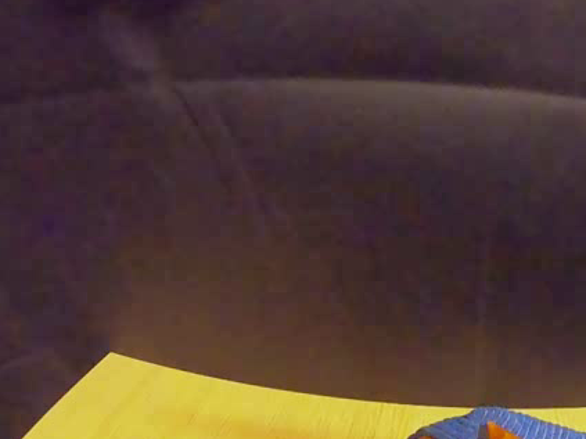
Operator: At what distance from the camera does the table at (229,420) appear? Use cm.
Robot: ~31.0cm.
Operator: Find the distance between point (419,339) and the camera. Use cm.
Robot: ~25.7cm.
Operator: Point (240,193) vs point (141,326): is the first one nearer the camera? Write 1 for yes and 0 for no.
Robot: 1
Operator: Which has the larger depth value, point (148,46) or point (247,362)?
Robot: Point (247,362).
Operator: in the picture how much farther away point (176,405) is than point (175,20)
Use cm.
Robot: ~11.9cm.
Operator: Measure how far point (141,326) and the table at (229,420) are from each other. Use cm.
Robot: ~11.2cm.
Operator: Estimate the true distance between point (148,46) and point (247,362). Use cm.
Robot: ~25.3cm.
Operator: Kindly provide the distance between point (240,193) and point (419,339). Use cm.
Robot: ~14.7cm.
